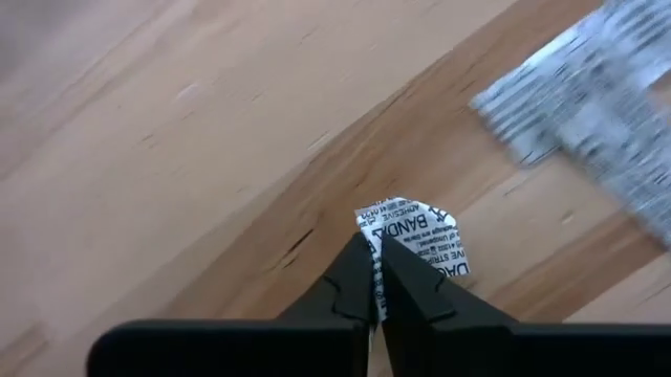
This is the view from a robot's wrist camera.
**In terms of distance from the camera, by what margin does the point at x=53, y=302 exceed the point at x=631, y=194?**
About 0.025 m.

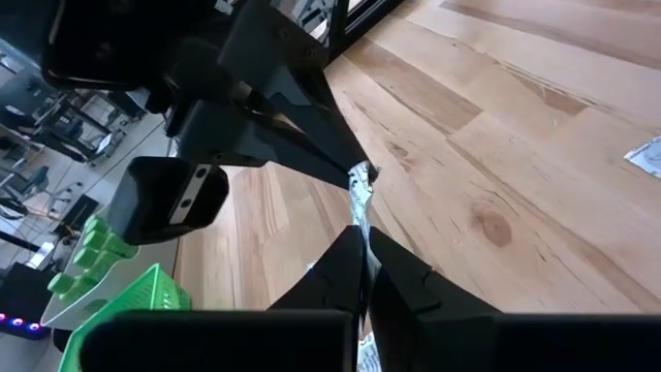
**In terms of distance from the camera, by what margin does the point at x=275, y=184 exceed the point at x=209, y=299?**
About 0.057 m.

